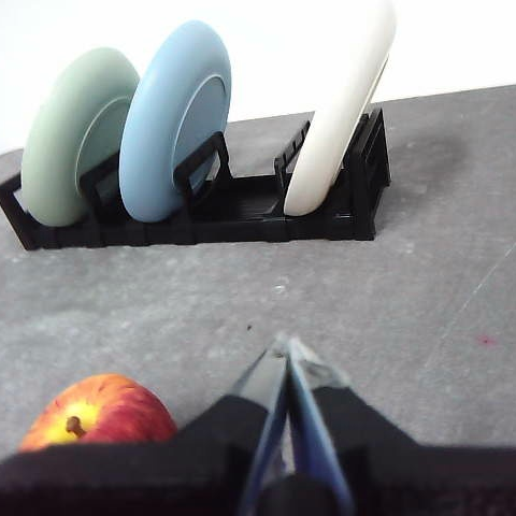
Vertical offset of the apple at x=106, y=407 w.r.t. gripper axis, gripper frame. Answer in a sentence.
For the arm to point straight at the apple at x=106, y=407, its up/down shift in the gripper's own frame is 7.2 cm down.
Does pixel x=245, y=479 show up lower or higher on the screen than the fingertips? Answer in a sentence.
In the image, pixel x=245, y=479 appears lower than the fingertips.
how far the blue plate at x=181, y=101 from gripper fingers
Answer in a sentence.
The straight-line distance between the gripper tips and the blue plate at x=181, y=101 is 32.3 cm.
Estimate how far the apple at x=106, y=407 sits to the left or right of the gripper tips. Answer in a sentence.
The side-to-side move that centers the gripper on the apple at x=106, y=407 is 8.3 cm to the left.
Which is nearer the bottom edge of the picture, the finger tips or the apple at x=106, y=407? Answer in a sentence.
The apple at x=106, y=407 is closer to the bottom edge than the finger tips.
